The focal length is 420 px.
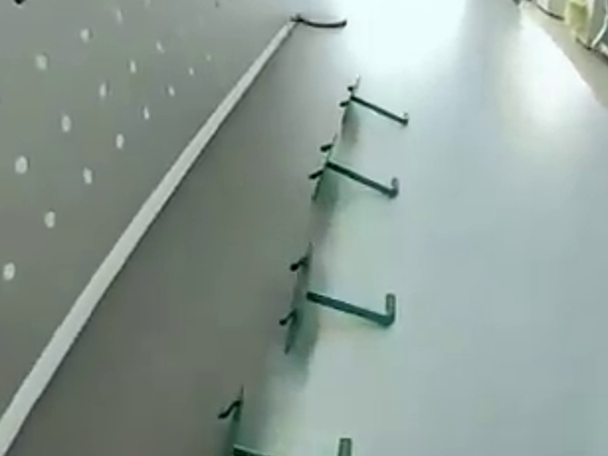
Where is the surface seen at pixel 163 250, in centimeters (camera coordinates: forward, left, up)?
(18.6, 6.5, -1.0)

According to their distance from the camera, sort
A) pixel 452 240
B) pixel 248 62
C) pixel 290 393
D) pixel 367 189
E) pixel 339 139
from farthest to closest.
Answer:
pixel 248 62
pixel 339 139
pixel 367 189
pixel 452 240
pixel 290 393

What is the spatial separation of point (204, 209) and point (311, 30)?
0.299 meters

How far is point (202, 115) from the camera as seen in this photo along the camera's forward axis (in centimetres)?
24.8

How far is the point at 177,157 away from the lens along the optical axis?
224 mm

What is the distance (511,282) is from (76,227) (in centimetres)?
19.3

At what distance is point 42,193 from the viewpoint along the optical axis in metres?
0.125

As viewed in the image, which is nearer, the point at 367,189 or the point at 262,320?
the point at 262,320

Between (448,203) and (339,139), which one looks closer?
(448,203)

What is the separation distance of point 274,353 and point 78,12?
0.485ft

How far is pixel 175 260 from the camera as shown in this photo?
7.18 inches

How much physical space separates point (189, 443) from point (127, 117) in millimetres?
137

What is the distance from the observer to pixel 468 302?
6.77 inches

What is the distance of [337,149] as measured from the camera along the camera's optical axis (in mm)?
248

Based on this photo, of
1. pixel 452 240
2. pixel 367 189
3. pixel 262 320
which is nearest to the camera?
pixel 262 320

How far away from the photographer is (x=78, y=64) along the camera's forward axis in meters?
0.131

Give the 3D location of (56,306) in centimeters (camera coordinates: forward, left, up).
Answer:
(14.1, 9.5, -2.9)

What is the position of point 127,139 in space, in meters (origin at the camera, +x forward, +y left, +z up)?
(0.173, 0.077, 0.041)

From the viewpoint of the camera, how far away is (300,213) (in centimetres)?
20.7

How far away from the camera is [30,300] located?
126 mm

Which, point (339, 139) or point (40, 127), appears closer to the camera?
point (40, 127)

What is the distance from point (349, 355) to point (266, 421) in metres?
0.040

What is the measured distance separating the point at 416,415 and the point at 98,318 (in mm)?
133
